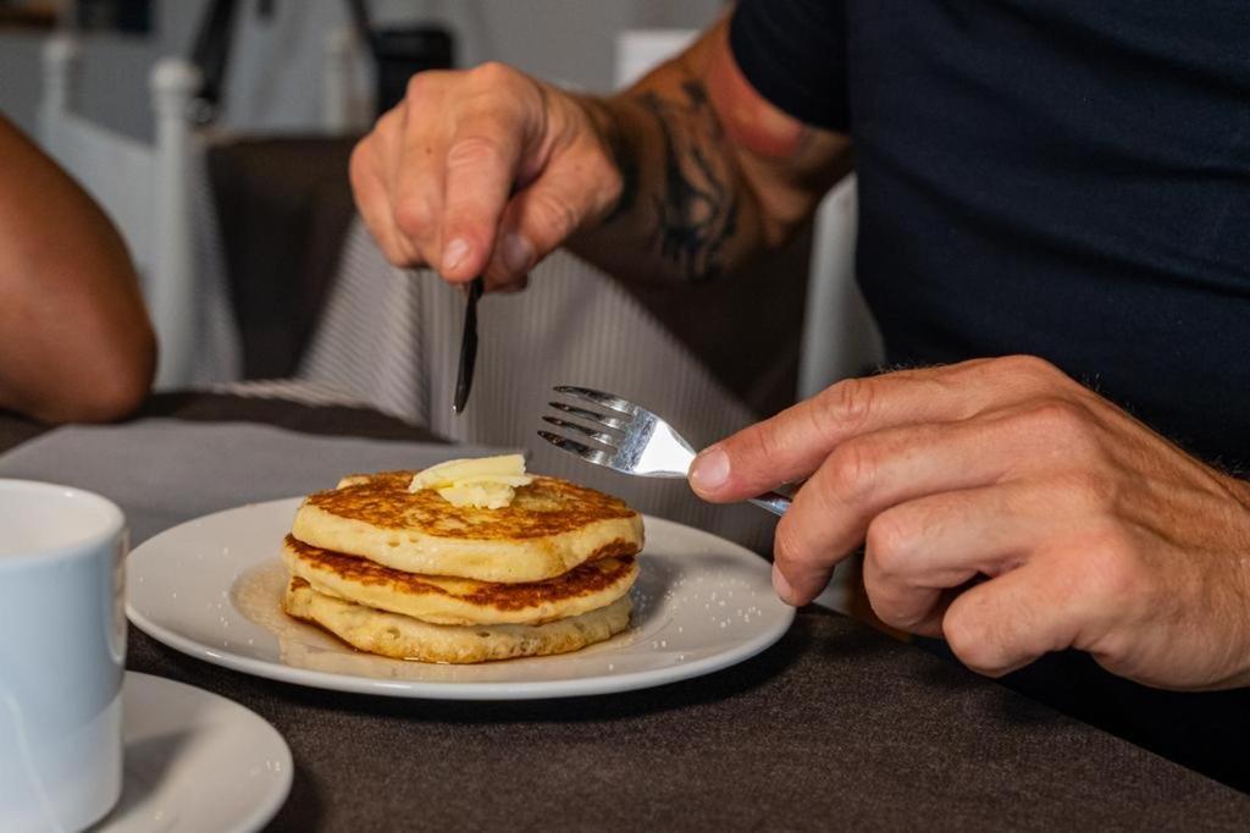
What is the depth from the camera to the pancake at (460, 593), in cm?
61.5
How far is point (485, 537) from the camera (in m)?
0.636
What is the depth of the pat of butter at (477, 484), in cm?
65.8
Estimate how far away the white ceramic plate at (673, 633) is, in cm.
62.5
